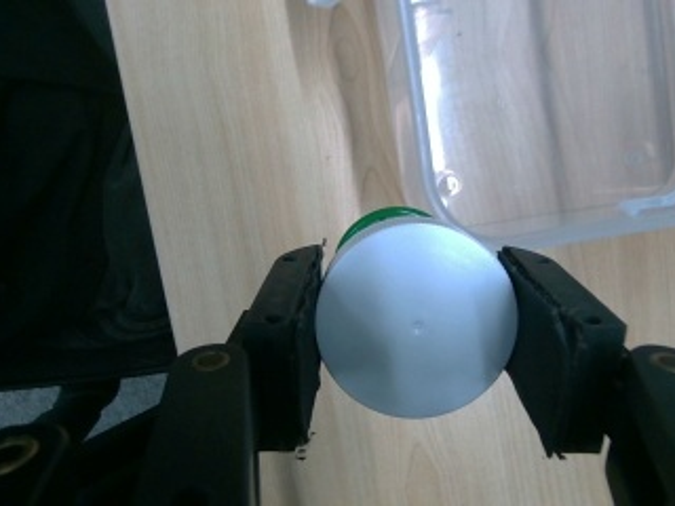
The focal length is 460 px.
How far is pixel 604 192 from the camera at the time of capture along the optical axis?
27.6 centimetres

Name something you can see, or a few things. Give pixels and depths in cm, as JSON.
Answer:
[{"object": "white-capped bottle", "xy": [410, 321], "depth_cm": 8.6}]

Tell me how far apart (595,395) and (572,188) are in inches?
9.48

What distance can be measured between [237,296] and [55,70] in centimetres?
18.7

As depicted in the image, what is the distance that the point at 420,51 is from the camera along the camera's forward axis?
270 millimetres

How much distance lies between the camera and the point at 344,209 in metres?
0.278

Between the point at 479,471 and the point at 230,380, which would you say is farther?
the point at 479,471

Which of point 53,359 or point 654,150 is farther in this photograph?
point 53,359

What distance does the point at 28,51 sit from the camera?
29.4cm

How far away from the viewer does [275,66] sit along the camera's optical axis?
27.2cm

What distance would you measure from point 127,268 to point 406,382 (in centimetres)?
32.8

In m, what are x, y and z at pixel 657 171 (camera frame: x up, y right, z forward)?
(0.052, 0.203, 0.275)

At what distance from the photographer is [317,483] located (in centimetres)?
28.9

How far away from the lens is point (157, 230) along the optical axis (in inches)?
10.99

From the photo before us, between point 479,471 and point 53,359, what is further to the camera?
point 53,359

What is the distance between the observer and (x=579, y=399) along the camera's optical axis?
0.070 meters

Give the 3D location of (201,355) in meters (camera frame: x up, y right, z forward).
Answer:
(-0.016, -0.020, 0.071)

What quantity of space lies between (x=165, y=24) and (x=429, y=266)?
0.258 metres
